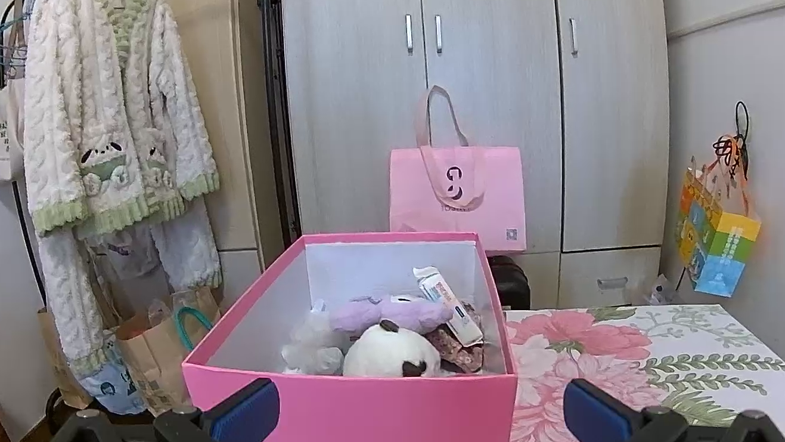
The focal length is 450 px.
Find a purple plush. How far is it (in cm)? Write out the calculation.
Location: (422, 315)
Edges: (329, 315), (452, 315)
Size in pixels = 452 - 329 = 123 px
Physical size: about 10.9 cm
Distance = focal length * physical size / size in pixels = 450 * 10.9 / 123 = 39.9 cm
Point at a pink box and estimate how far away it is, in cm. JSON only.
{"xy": [340, 439], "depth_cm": 25.5}
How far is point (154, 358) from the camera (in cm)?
99.0
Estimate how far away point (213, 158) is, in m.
1.087
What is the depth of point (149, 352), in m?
0.982
